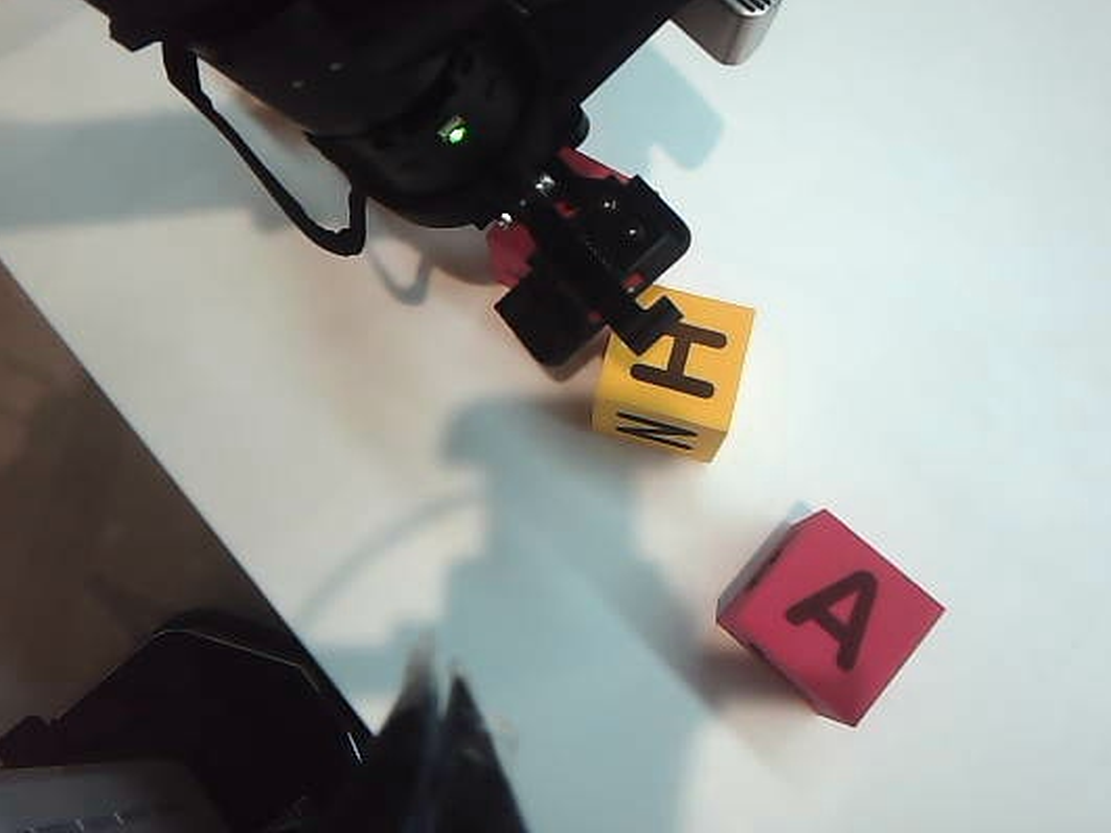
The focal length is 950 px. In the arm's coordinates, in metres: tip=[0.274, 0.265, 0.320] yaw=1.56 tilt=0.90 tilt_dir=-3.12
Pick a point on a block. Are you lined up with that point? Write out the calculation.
Block: at (833, 614)
Going straight down, the gripper lands at: (543, 685)
Offset right in the picture: about 0.099 m
Offset up in the picture: about 0.024 m
Picture right, in the arm's axes = (cos(yaw), sin(yaw)) = (cos(1.56), sin(1.56)) = (0.011, 1.000)
Picture up, in the arm's axes = (-sin(yaw), cos(yaw)) = (-1.000, 0.011)
Move = offset right * picture right + offset up * picture up = 0.099 * (0.011, 1.000) + 0.024 * (-1.000, 0.011) = (-0.023, 0.099) m
Target = tip + move = (0.274, 0.265) + (-0.023, 0.099) = (0.251, 0.364) m
Length of the move = sqrt((-0.023)^2 + 0.099^2) = 0.102 m
Lined up (within 0.02 m)? 0.102 >= 0.02, so no
